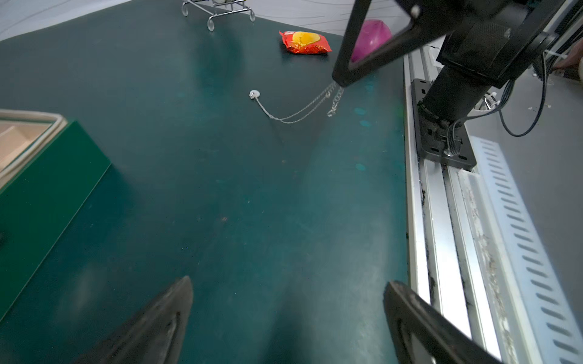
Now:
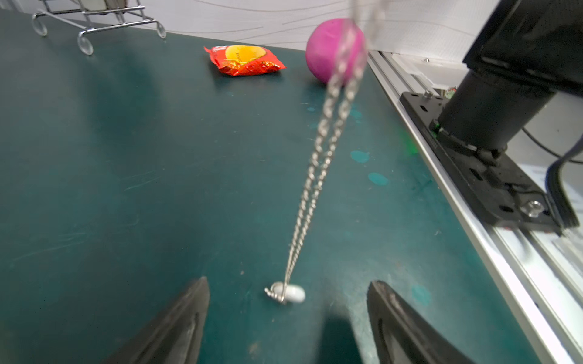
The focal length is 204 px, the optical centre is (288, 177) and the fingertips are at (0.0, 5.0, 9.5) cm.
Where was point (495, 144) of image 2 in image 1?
[453, 117]
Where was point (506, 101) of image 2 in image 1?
[458, 87]
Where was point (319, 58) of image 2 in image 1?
[353, 47]
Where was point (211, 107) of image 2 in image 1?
[275, 74]
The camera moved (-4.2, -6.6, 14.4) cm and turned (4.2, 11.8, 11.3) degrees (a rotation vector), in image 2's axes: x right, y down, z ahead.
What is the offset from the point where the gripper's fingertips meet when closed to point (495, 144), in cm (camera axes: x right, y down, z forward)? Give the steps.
In image 1: (453, 117)
Lens distortion: small
Corrected for the turn = (453, 117) rotated by (-4.2, -11.8, -11.3) degrees = (379, 116)
Shift in x = 379 - 495 = -116 px
Pixels from centre = 379 - 288 = 91 px
Depth = (focal length · move right - pixels from centre · move ahead) / shift = (204 · (-4.2) - 91 · 14.4) / (-116) = (-856.8 - 1310.4) / (-116) = -2167.2 / (-116) = 18.7 cm
Right of the camera ≈ 19.0 cm
Down from the camera ≈ -2.8 cm
From the fingertips = (right, down, depth) - fingertips = (19.0, -2.8, 18.7) - (0.0, 5.0, 9.5) = (19.0, -7.8, 9.2) cm
Would the fingertips close on that exact spot? no
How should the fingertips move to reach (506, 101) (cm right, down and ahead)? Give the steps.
In image 1: (458, 87)
Lens distortion: small
Corrected for the turn = (458, 87) rotated by (-4.2, -11.8, -11.3) degrees = (377, 91)
Shift in x = 377 - 506 = -129 px
Pixels from centre = 377 - 288 = 89 px
Depth = (focal length · move right - pixels from centre · move ahead) / shift = (204 · (-4.2) - 89 · 14.4) / (-129) = (-856.8 - 1281.6) / (-129) = -2138.4 / (-129) = 16.6 cm
Right of the camera ≈ 17.8 cm
Down from the camera ≈ -5.8 cm
From the fingertips = (right, down, depth) - fingertips = (17.8, -5.8, 16.6) - (0.0, 5.0, 9.5) = (17.8, -10.8, 7.1) cm
Would the fingertips close on that exact spot? no
